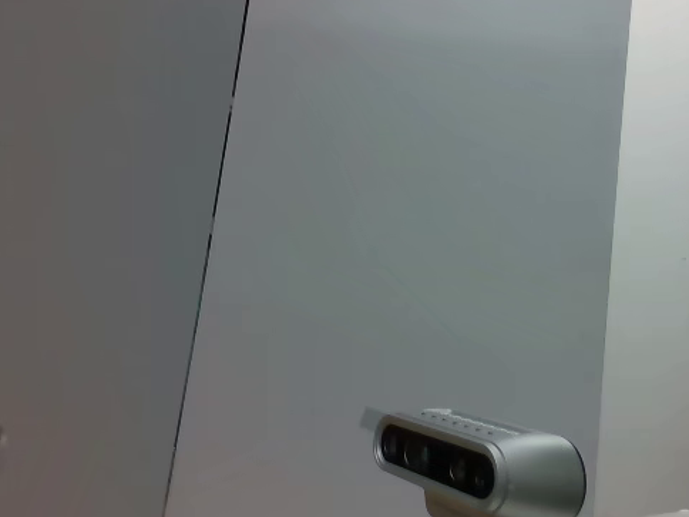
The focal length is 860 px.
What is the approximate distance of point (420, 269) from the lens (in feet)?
2.758

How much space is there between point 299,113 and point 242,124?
0.205 ft

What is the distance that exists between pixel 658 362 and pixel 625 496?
391mm

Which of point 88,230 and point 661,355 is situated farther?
point 661,355

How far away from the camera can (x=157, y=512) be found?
2.801 ft

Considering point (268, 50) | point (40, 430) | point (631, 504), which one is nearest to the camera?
point (40, 430)

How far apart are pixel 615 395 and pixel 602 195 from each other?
185.8cm

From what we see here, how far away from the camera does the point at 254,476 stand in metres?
0.849

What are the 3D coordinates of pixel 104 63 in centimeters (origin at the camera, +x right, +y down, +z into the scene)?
(-19.2, -15.6, 70.1)

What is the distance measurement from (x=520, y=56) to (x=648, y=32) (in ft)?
6.874

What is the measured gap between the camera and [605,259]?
2.624 ft

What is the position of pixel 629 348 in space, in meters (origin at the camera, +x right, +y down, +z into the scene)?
(0.837, 0.263, 2.541)

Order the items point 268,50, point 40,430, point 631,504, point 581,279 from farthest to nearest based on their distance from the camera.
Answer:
point 631,504, point 268,50, point 581,279, point 40,430

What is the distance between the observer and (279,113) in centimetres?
90.1

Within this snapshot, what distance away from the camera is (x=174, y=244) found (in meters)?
0.837

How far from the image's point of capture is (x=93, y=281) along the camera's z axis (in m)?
0.711

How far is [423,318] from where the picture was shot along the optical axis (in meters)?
0.833

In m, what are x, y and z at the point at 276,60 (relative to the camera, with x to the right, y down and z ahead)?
(-0.071, -0.208, 0.910)

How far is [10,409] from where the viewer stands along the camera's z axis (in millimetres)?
627

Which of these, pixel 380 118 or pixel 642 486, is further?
pixel 642 486

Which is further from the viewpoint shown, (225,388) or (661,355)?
(661,355)

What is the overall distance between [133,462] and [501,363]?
34.9 centimetres

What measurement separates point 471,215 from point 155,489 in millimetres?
401
